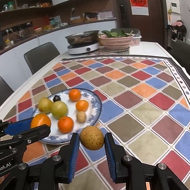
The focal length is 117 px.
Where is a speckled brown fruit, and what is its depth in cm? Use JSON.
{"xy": [91, 138], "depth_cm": 11.0}
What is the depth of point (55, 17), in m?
1.761
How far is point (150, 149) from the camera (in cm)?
20.6
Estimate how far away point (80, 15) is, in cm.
168.2
